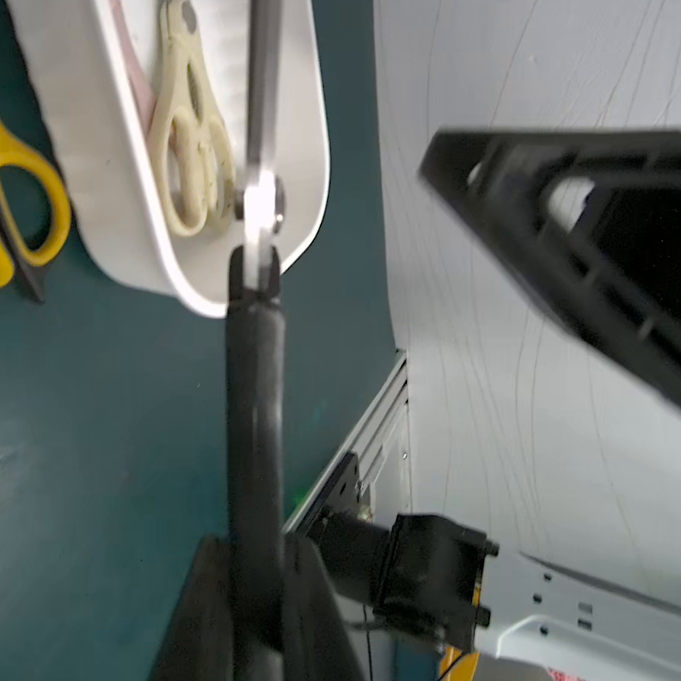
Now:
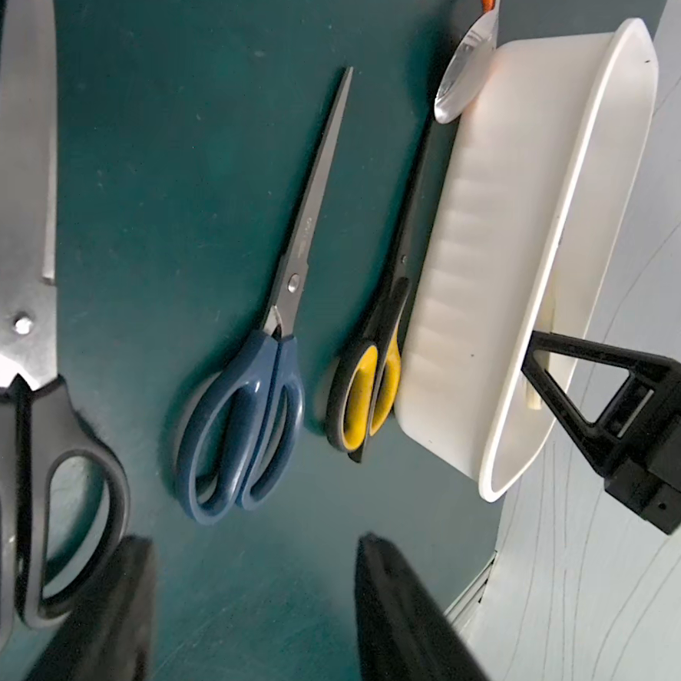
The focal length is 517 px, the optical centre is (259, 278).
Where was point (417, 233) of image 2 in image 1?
out of view
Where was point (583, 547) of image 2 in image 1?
[474, 308]
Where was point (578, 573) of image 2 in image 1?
[477, 334]
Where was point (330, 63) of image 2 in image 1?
out of view
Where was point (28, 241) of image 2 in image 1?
out of view
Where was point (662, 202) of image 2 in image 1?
out of view
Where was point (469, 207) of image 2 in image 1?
out of view
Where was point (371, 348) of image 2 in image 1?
out of view
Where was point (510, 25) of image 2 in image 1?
out of view
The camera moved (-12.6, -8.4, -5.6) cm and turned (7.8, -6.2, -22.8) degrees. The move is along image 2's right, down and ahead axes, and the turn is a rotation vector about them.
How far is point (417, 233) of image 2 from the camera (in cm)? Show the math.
Match in image 1: out of view, so can't triangulate
Depth ≈ 27.3 cm
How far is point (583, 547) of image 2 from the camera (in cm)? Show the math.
Match in image 1: (474, 308)
Lens distortion: small, but non-square pixels can throw off triangulation
Depth ≈ 63.9 cm
